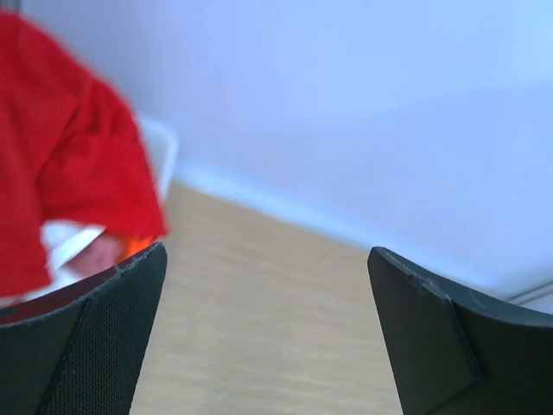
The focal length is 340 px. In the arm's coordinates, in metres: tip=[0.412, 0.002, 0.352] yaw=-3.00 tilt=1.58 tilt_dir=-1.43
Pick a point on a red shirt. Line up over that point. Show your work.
Red shirt: at (52, 174)
Spot straight below the gripper: (137, 398)
Offset right in the image ≈ -0.135 m
Offset up in the image ≈ 0.131 m
Image right, in the arm's axes = (cos(yaw), sin(yaw)) = (cos(-3.00), sin(-3.00)) = (-0.990, -0.141)
Image up, in the arm's axes = (-sin(yaw), cos(yaw)) = (0.141, -0.990)
Move = offset right × image right + offset up × image up = -0.135 × (-0.990, -0.141) + 0.131 × (0.141, -0.990) = (0.152, -0.111) m
New position = tip + move = (0.412, 0.002) + (0.152, -0.111) = (0.564, -0.109) m
Distance to move = √(0.152² + (-0.111)²) = 0.188 m
Already lined up (within 0.02 m)? 0.188 ≥ 0.02, so no
